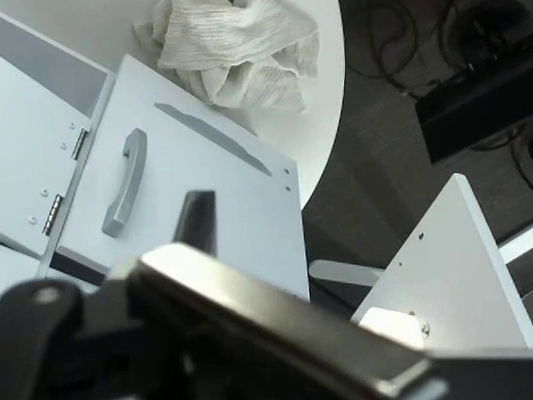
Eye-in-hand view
The width across the cloth works out to 0.122 m.
The object referred to as the cloth is roughly 0.218 m long.
The estimated depth of the cloth from the camera is 0.699 m.
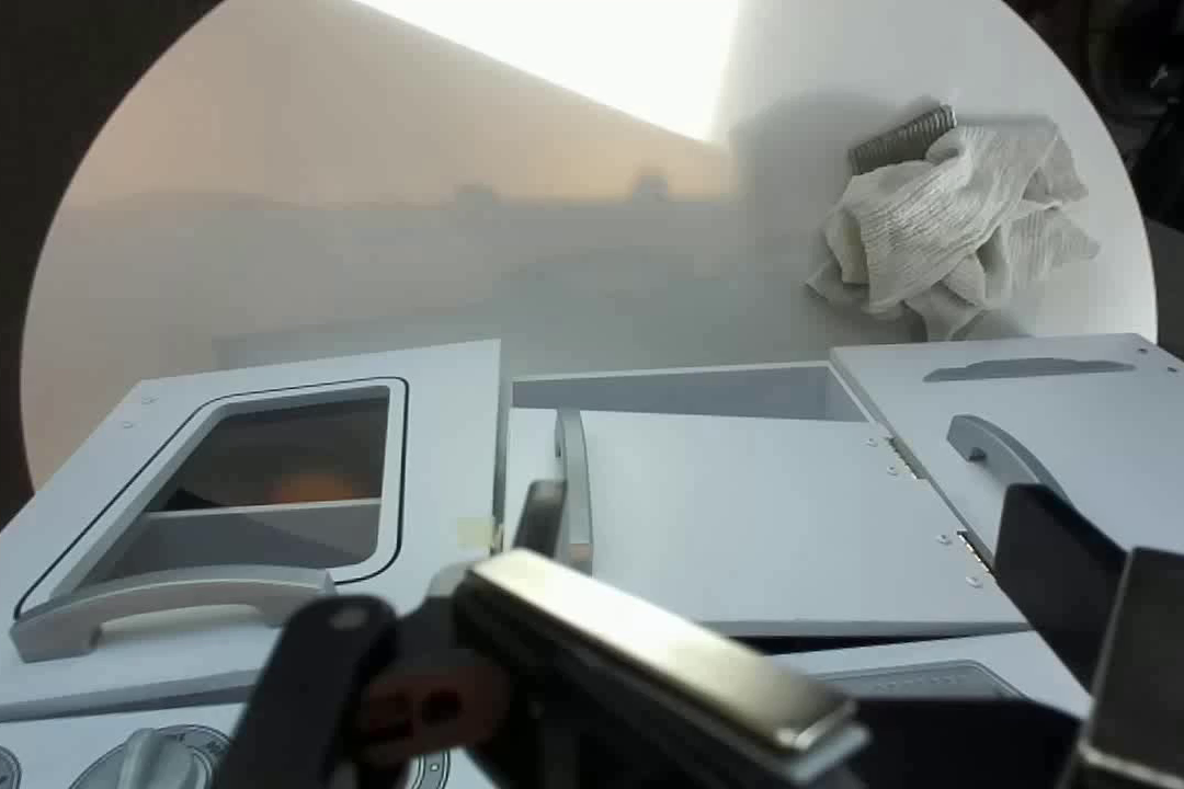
The estimated depth of the cloth from the camera is 0.576 m.
